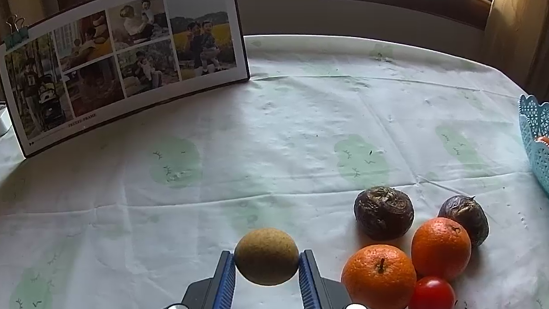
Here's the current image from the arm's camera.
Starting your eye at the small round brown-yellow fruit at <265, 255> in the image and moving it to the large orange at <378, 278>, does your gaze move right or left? right
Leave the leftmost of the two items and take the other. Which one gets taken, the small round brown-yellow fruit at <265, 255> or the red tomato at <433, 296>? the red tomato
